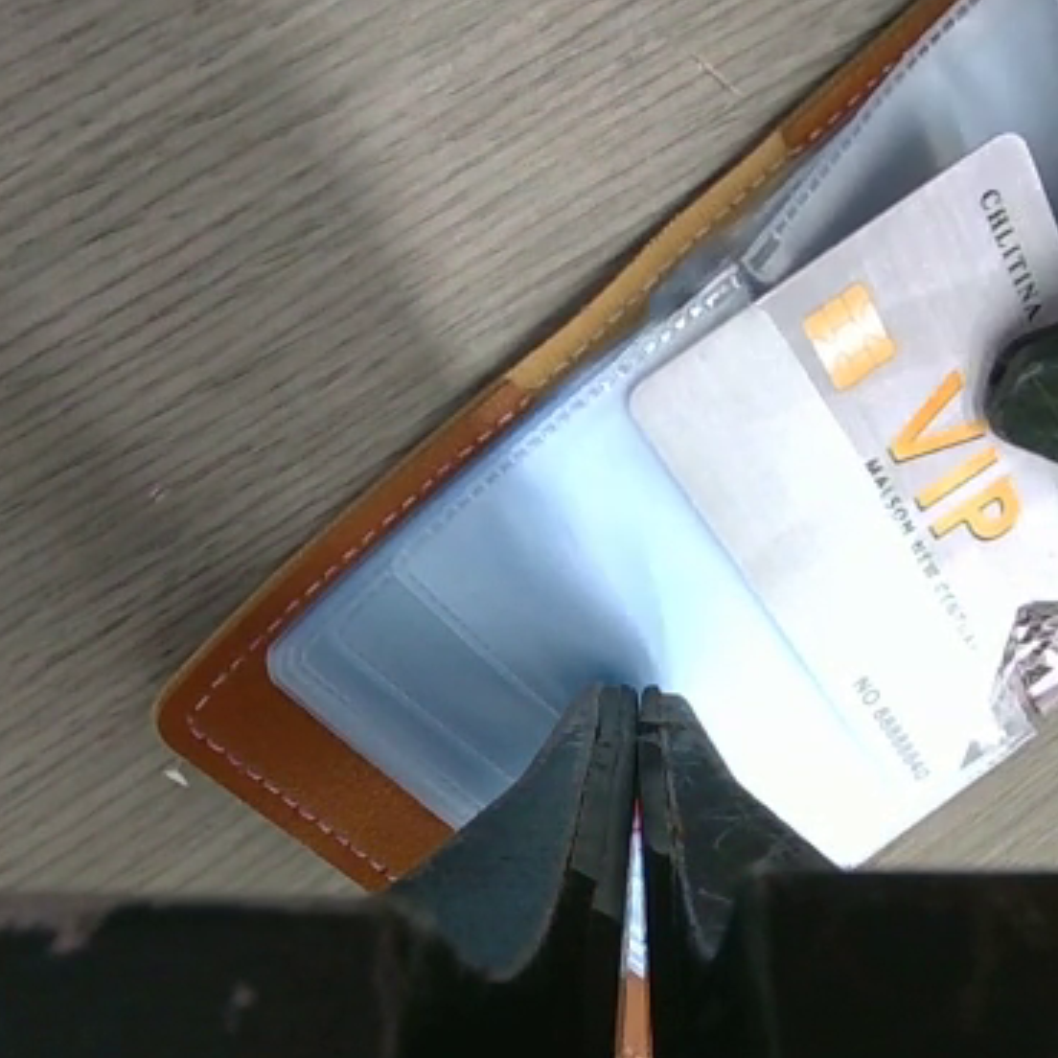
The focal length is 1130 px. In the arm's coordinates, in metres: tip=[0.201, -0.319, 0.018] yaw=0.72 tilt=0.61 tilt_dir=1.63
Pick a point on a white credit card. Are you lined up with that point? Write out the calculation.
White credit card: pixel (953, 582)
Going straight down, the gripper lands at: (603, 685)
Offset right in the image ≈ 0.050 m
Offset up in the image ≈ 0.011 m
Image right, in the arm's axes = (cos(yaw), sin(yaw)) = (cos(0.72), sin(0.72)) = (0.752, 0.659)
Image up, in the arm's axes = (-sin(yaw), cos(yaw)) = (-0.659, 0.752)
Move = offset right × image right + offset up × image up = 0.050 × (0.752, 0.659) + 0.011 × (-0.659, 0.752) = (0.030, 0.041) m
Target = tip + move = (0.201, -0.319) + (0.030, 0.041) = (0.231, -0.278) m
Distance to move = √(0.030² + 0.041²) = 0.051 m
Lined up (within 0.02 m)? 0.051 ≥ 0.02, so no
